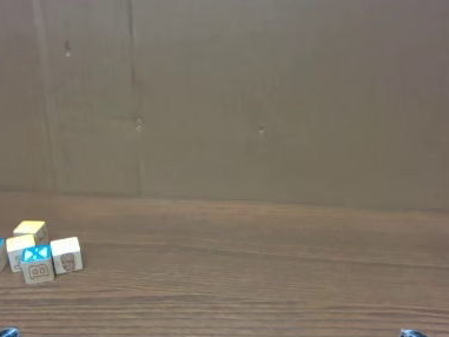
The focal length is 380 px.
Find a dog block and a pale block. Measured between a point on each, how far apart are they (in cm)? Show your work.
Dog block: at (65, 246), depth ~ 44.1 cm
Pale block: at (18, 243), depth ~ 44.4 cm
Gap in the image plane ~ 5.7 cm
Depth gap = 44.4 - 44.1 = 0.3 cm
Total distance = sqrt(gap in the image plane**2 + depth gap**2) = sqrt(5.7**2 + 0.3**2) = 5.7 cm
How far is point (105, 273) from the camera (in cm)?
44.5
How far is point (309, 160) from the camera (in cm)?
59.5
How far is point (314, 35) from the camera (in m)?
0.523
